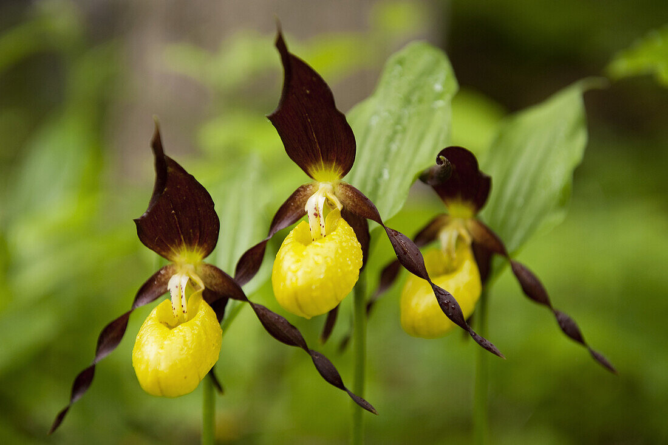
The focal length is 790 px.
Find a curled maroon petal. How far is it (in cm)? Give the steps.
Location: (276, 326)
Edges: (201, 265), (376, 413)
Apparent span = √((376 − 201)² + (413 − 265)²) = 229 px
Physical span ≈ 5.4 cm
Depth = focal length × physical span ÷ apparent span = 790 × 5.4 ÷ 229 = 18.6 cm
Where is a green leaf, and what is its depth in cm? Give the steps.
Location: (401, 125)
Edges: (373, 201), (431, 46)
Apparent span = √((431 − 373)² + (201 − 46)²) = 165 px
Physical span ≈ 4.4 cm
Depth = focal length × physical span ÷ apparent span = 790 × 4.4 ÷ 165 = 21.1 cm
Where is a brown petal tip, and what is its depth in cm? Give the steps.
Location: (311, 120)
Edges: (278, 25), (334, 179)
Apparent span = √((334 − 278)² + (179 − 25)²) = 164 px
Physical span ≈ 3.7 cm
Depth = focal length × physical span ÷ apparent span = 790 × 3.7 ÷ 164 = 17.8 cm
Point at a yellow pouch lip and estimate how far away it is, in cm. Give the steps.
Location: (316, 267)
Edges: (286, 309), (347, 224)
Apparent span = √((347 − 286)² + (309 − 224)²) = 105 px
Physical span ≈ 2.3 cm
Depth = focal length × physical span ÷ apparent span = 790 × 2.3 ÷ 105 = 17.3 cm
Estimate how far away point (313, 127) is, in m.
0.179
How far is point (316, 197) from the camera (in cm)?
18.8
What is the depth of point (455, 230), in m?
0.217
